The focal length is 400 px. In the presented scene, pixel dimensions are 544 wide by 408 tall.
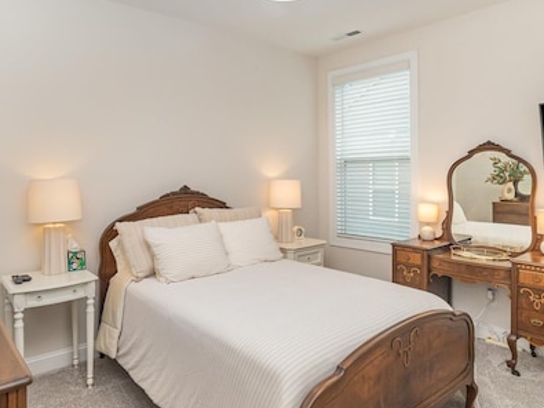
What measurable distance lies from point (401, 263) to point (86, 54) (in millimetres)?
3065

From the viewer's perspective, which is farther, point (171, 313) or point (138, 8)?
point (138, 8)

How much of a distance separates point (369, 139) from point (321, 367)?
301 centimetres

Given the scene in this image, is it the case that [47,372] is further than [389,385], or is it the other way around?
[47,372]

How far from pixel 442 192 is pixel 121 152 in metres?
2.81

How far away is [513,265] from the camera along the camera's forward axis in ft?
9.69

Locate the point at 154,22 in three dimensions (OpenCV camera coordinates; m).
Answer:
(-0.97, -1.50, 3.19)

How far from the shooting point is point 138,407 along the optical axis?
2.43 metres

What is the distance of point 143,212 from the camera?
3.16m

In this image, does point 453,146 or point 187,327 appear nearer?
point 187,327

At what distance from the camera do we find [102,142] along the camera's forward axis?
2.97m

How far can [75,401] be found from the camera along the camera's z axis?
97.1 inches

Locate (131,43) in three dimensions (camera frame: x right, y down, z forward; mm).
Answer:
(-1127, -1285, 3081)

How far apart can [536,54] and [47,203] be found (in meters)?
3.68

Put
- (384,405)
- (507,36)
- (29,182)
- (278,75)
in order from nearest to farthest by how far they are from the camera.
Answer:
(384,405)
(29,182)
(507,36)
(278,75)

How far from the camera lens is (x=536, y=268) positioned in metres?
2.87

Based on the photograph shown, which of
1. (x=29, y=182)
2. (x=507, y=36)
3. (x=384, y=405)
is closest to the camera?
(x=384, y=405)

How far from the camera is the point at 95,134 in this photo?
2.93m

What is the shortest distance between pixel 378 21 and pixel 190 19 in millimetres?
1649

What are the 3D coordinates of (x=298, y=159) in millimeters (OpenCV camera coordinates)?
(280, -507, 4492)

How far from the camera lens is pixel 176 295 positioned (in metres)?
2.37

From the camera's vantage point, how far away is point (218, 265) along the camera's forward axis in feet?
9.34

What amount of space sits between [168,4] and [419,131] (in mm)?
2491
